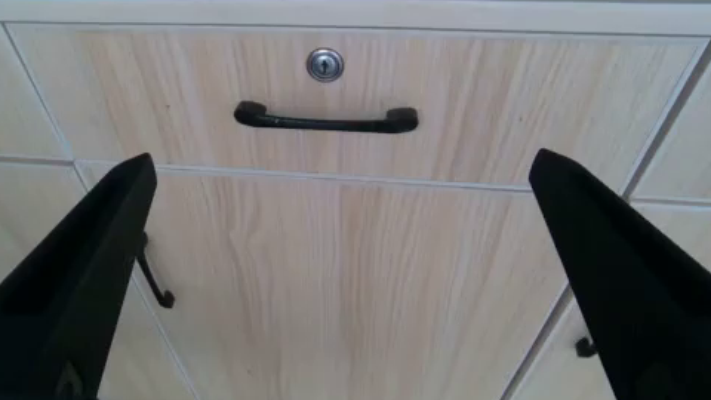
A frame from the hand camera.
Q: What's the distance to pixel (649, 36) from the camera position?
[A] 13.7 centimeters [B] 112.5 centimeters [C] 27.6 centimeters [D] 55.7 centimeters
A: [C]
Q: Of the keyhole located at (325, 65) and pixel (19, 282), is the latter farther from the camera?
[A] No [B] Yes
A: [A]
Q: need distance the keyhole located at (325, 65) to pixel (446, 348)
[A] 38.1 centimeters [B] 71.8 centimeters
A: [A]
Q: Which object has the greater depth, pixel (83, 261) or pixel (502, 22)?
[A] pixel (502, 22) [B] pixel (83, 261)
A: [A]
